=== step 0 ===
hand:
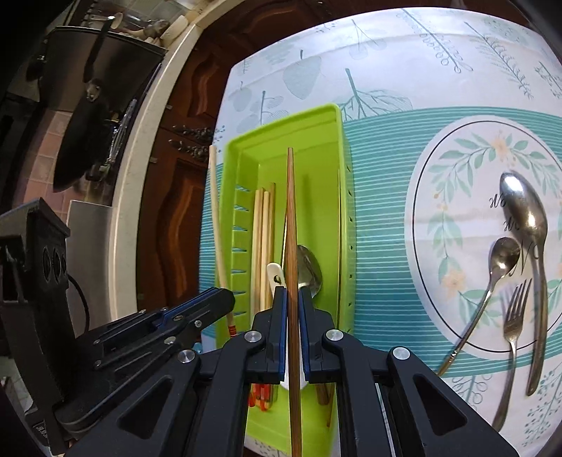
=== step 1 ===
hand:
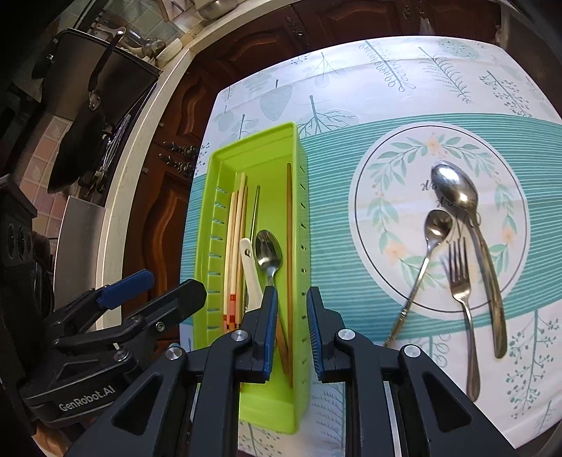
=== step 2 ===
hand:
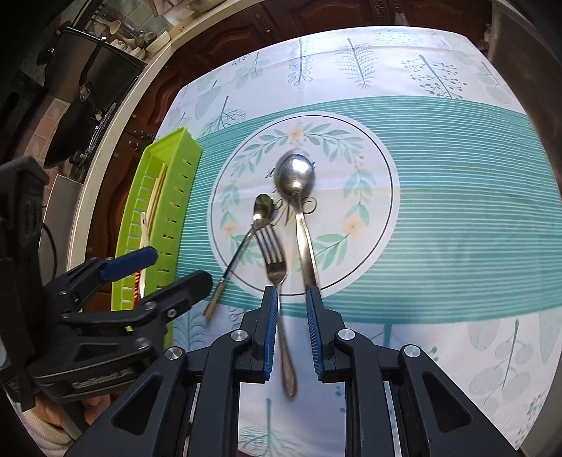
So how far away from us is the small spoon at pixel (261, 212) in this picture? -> 201 mm
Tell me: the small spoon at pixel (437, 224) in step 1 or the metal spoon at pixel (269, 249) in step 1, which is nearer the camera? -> the small spoon
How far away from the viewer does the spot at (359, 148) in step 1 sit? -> 212 mm
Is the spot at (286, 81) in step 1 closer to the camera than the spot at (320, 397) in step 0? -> no
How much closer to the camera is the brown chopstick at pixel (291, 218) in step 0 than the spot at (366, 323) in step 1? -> 36 mm
